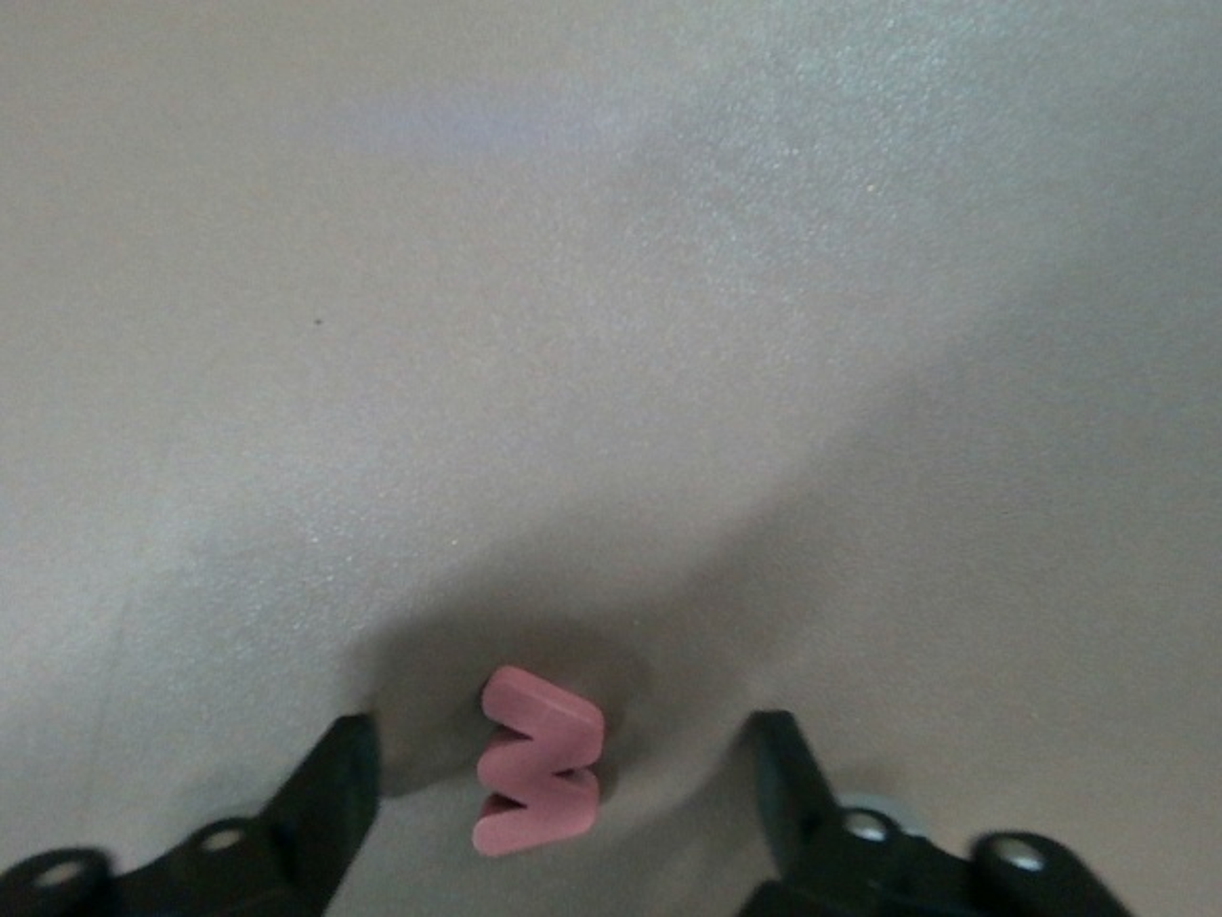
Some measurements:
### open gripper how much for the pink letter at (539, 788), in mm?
Approximately 24mm.

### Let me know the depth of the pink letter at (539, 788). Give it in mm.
Approximately 144mm.

